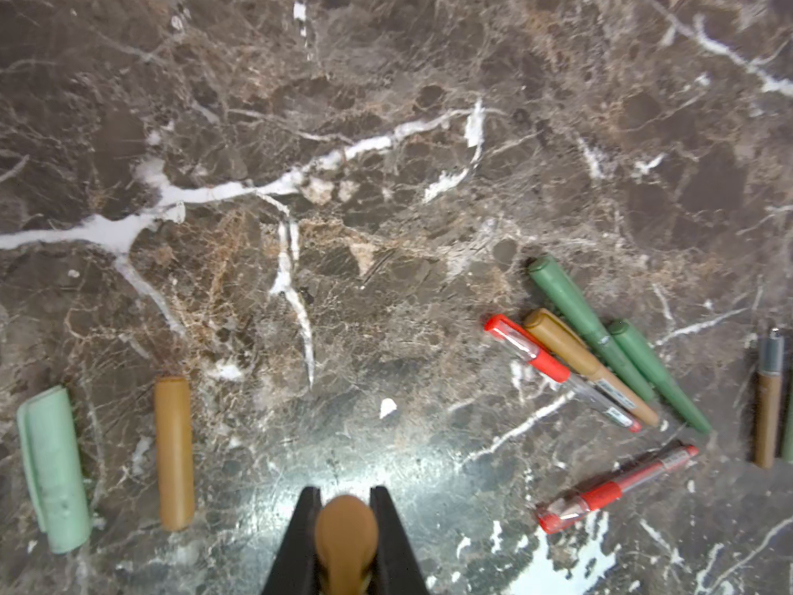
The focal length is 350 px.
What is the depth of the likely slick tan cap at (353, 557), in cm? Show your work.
Actual span ≈ 1.1 cm
Edge pixels: (317, 557), (375, 557)
Span in the image = 375 − 317 = 58 px
Distance from the camera = focal length × actual span ÷ span in the image = 350 × 1.1 ÷ 58 = 6.6 cm
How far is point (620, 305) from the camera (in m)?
0.23
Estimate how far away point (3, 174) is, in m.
0.12
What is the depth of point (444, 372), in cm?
19.3
